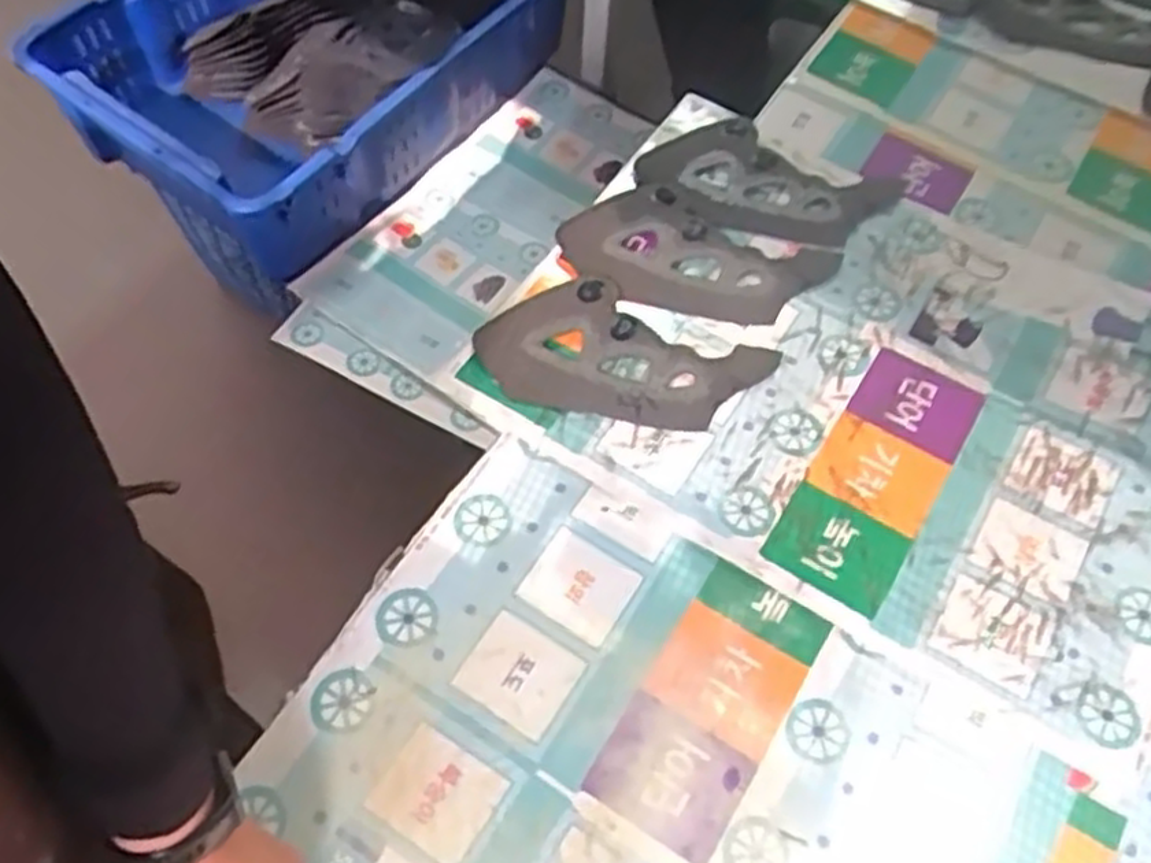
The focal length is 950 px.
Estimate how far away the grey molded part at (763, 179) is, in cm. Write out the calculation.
Opposite edges: (634, 167), (903, 187)
True size ≈ 23.9 cm
Size in pixels = √((903 − 634)² + (187 − 167)²) = 270 px
Depth = focal length × true size / size in pixels = 950 × 23.9 / 270 = 84.1 cm
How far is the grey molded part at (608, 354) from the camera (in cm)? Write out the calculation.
Opposite edges: (486, 323), (760, 382)
True size ≈ 21.3 cm
Size in pixels = √((760 − 486)² + (382 − 323)²) = 280 px
Depth = focal length × true size / size in pixels = 950 × 21.3 / 280 = 72.3 cm
